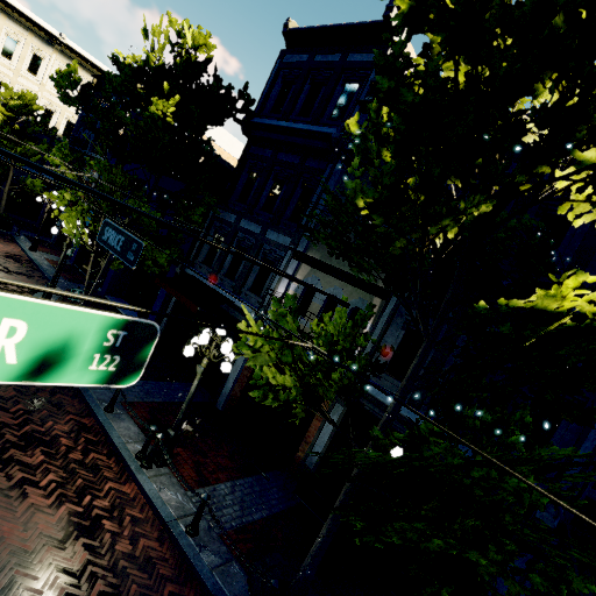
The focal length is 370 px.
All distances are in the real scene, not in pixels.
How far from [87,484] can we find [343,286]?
835cm

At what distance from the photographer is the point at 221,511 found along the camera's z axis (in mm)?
8164

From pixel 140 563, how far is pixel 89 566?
0.83 meters

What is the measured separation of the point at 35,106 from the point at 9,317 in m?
26.3

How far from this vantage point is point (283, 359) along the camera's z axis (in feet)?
18.7

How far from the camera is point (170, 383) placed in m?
13.1

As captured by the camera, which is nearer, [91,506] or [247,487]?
[91,506]

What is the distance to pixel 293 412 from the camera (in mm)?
6102

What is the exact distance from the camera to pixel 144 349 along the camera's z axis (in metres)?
2.39

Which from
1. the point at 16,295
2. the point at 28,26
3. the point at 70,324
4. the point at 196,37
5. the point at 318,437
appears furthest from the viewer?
the point at 28,26

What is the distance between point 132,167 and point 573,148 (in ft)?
71.5

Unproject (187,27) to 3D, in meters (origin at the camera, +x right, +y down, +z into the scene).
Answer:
(-3.28, -7.98, 11.23)

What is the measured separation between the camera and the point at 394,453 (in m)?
9.11

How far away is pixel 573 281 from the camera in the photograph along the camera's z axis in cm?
359

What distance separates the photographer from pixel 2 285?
14893mm

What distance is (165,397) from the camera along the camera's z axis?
1199cm

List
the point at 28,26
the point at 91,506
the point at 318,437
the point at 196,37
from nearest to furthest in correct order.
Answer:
the point at 91,506
the point at 318,437
the point at 196,37
the point at 28,26

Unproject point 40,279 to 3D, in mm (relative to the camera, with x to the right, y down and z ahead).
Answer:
(-12442, -833, 17617)

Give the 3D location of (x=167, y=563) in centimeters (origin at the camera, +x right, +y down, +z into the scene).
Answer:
(-236, 479, 646)

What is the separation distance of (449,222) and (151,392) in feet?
34.6

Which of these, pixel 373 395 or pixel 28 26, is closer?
pixel 373 395

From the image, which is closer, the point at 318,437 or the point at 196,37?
the point at 318,437

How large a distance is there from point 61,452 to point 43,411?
1548mm
